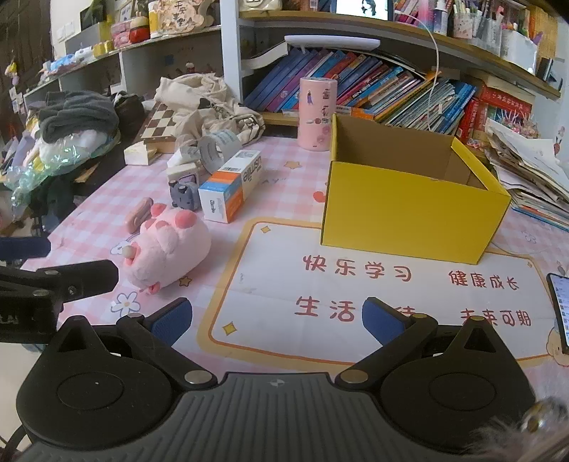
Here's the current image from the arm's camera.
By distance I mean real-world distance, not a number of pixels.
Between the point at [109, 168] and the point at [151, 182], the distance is 0.150 m.
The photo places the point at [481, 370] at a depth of 0.047 m.
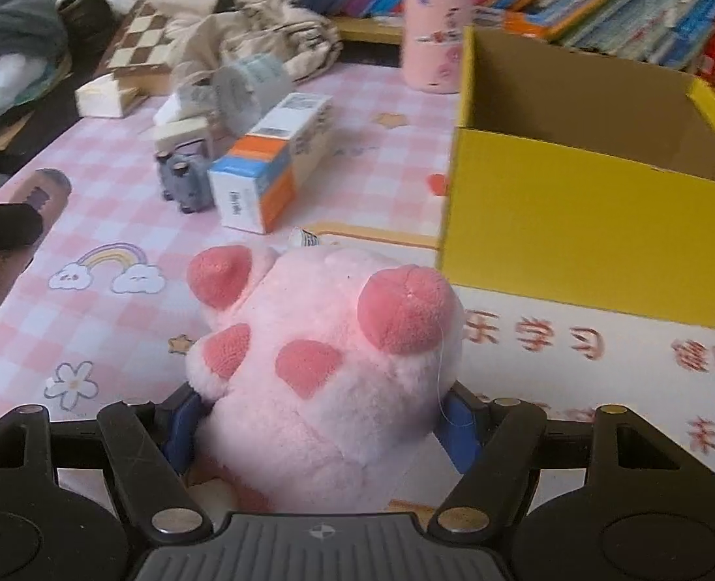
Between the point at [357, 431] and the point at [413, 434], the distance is 0.016 m.
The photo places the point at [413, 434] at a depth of 0.109 m.
